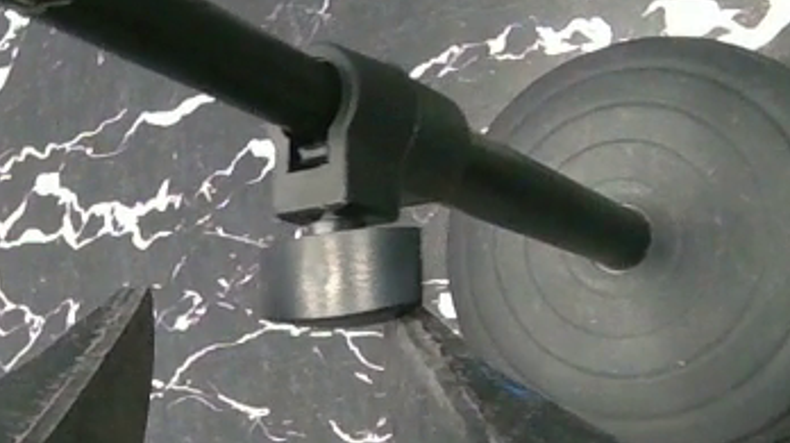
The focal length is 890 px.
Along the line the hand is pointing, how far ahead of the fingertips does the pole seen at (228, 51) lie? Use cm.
0.7cm.
